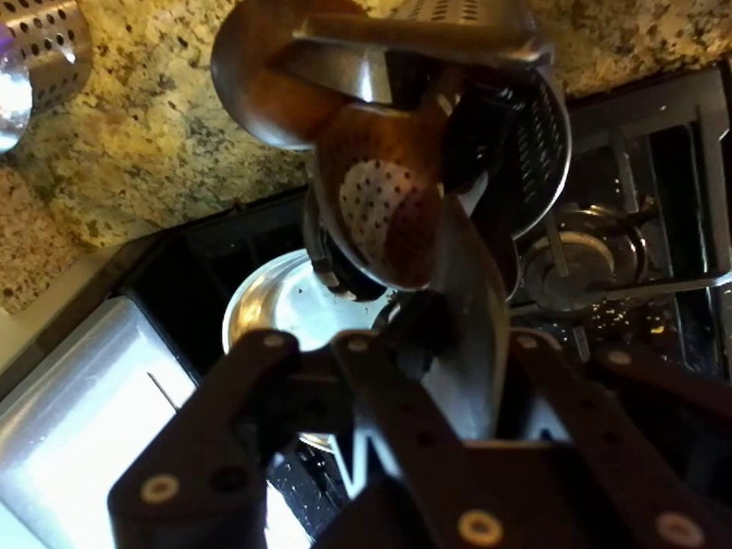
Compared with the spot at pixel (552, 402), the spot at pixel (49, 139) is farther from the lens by 425 mm.
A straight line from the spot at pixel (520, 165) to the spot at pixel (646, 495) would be 231 mm long.
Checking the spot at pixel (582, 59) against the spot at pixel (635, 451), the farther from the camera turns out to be the spot at pixel (582, 59).
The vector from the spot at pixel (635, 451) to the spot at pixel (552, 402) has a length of 17 mm.
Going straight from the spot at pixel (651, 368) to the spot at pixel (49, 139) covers 567 mm.
